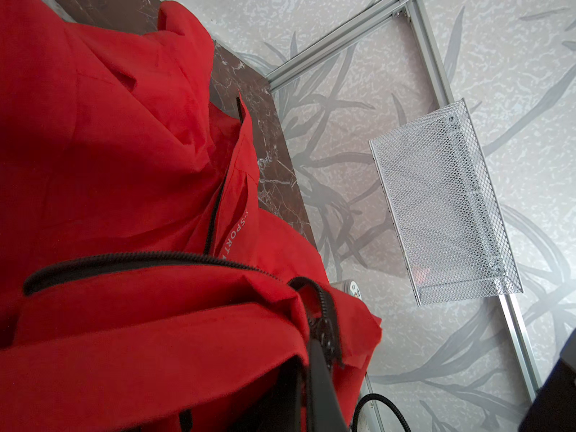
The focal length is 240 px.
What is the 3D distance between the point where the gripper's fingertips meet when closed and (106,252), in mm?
169

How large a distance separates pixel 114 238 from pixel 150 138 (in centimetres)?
7.6

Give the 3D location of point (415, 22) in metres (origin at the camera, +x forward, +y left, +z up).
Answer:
(0.506, -0.278, 0.392)

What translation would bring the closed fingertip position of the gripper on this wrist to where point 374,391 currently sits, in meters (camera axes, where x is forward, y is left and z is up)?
(0.575, -0.239, -0.411)

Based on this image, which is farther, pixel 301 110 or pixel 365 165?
pixel 301 110

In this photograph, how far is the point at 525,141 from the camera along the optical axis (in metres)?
0.466

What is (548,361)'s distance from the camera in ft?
1.593

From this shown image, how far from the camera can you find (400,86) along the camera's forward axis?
55.9cm

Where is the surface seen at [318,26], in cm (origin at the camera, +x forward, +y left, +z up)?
(56.0, -7.2, 41.2)

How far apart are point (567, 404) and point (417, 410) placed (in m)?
0.662

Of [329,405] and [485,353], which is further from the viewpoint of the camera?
[485,353]

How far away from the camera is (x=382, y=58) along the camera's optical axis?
0.568 metres

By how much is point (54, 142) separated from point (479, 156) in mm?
623

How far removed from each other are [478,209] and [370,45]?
0.437m

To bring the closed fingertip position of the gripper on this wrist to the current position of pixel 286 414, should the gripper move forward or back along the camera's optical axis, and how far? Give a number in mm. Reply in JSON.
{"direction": "back", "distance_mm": 33}

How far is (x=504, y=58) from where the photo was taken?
1.530 ft

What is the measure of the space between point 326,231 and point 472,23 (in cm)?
54.4

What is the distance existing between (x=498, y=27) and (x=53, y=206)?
747 mm

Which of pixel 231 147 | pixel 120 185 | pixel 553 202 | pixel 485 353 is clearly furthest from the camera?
pixel 485 353

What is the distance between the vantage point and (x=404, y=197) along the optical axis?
55.5cm

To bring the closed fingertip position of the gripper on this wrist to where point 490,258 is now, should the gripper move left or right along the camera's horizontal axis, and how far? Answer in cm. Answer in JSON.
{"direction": "right", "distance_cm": 41.7}

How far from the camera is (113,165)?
18.9 centimetres

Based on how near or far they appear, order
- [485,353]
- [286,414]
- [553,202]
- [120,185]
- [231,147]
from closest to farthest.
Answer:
[286,414] → [120,185] → [231,147] → [553,202] → [485,353]

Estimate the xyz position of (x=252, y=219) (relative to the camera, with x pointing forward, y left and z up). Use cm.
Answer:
(30.8, 4.4, -0.4)

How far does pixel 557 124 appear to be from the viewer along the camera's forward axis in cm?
44.0

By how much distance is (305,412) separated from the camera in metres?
0.064
